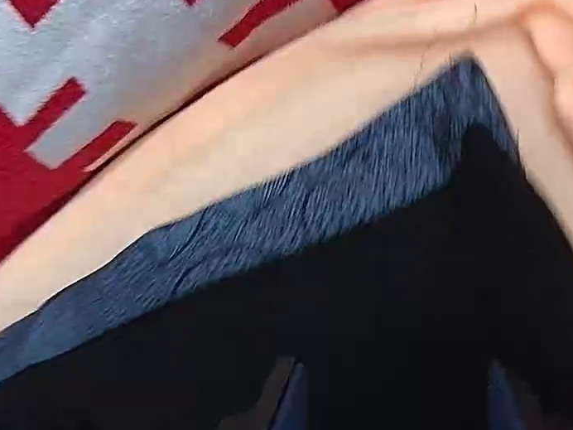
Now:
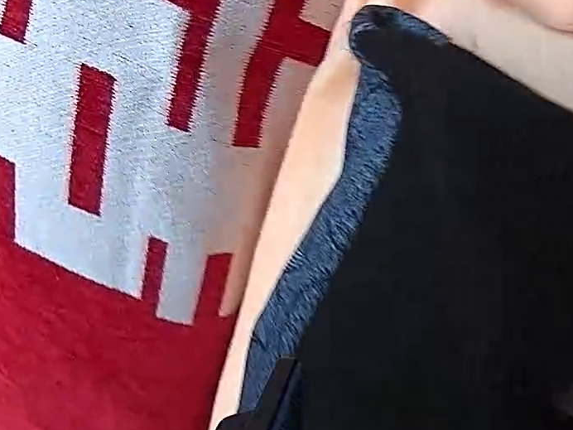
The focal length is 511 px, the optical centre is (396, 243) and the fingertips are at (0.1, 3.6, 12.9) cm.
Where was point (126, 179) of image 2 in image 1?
[88, 11]
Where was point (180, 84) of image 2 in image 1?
out of view
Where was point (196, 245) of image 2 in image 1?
[113, 107]
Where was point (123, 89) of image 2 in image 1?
out of view
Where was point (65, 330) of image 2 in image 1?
out of view
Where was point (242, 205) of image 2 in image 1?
[178, 90]
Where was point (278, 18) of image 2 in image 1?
out of view
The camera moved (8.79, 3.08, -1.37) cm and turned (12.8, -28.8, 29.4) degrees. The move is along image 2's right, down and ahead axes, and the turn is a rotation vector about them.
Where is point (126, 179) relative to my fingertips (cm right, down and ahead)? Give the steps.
Same point in image 1: (88, 11)
Lens distortion: too large to triangulate
Depth by eye ≈ 22.9 cm
Right of the camera ≈ -13.6 cm
Down from the camera ≈ -3.2 cm
Offset = (right, down, depth) - fingertips = (-13.6, -3.2, 22.9) - (0.1, 3.6, 12.9) = (-13.7, -6.8, 10.0) cm
Between the fingers? no
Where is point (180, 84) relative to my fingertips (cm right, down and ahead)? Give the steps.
Same point in image 1: out of view, so can't triangulate
Depth by eye ≈ 21.2 cm
Right of the camera ≈ -9.9 cm
Down from the camera ≈ -7.3 cm
Offset = (right, down, depth) - fingertips = (-9.9, -7.3, 21.2) - (0.1, 3.6, 12.9) = (-10.0, -10.9, 8.3) cm
Between the fingers? no
